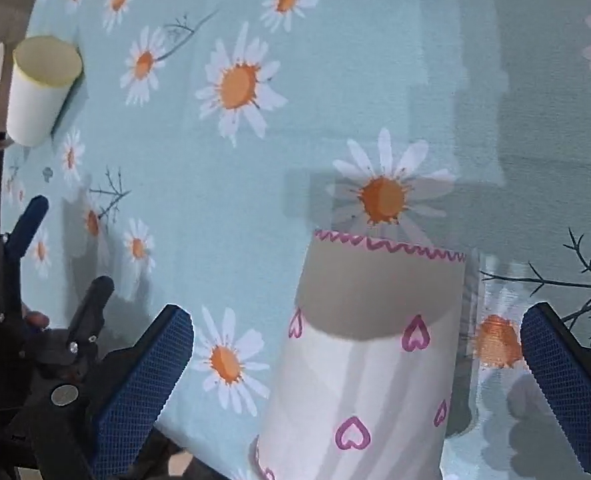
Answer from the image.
1. How far into the scene is the spot at 248,95, counting from the camera?
Roughly 8.1 inches
2. For this image, determine the depth of the spot at 233,88.
Roughly 8.4 inches
3. Is it the case that the spot at 100,162 is closer to the camera than the spot at 577,157? (Y/N)
N
4. Please tell me whether the spot at 248,469 or the spot at 346,1 is farther from the camera.
The spot at 248,469
5. Find the distance between the spot at 499,293 and the camera.
Roughly 5.6 inches
